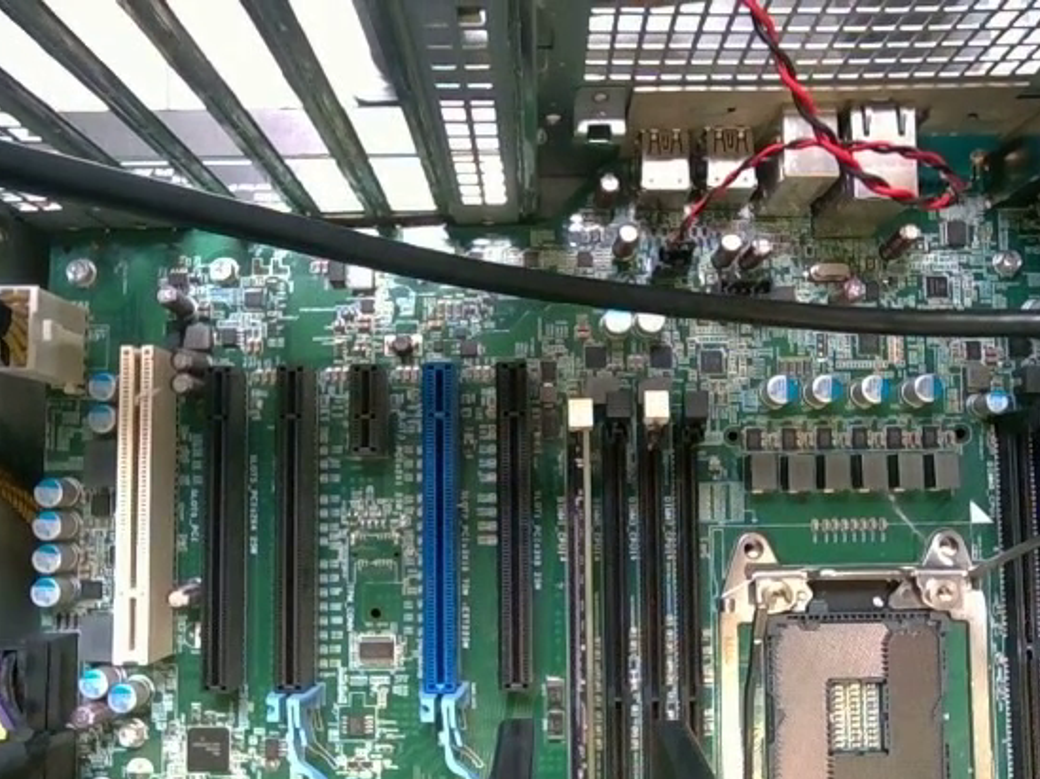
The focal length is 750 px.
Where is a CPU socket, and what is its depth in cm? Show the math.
Location: (855, 692)
Opposite edges: (718, 690), (989, 687)
Size in the image = √((989 − 718)² + (690 − 687)²) = 271 px
Physical size ≈ 7.7 cm
Distance from the camera = focal length × physical size ÷ size in the image = 750 × 7.7 ÷ 271 = 21.3 cm
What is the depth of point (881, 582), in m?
0.210
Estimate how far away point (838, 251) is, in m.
0.217
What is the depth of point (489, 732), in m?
0.208
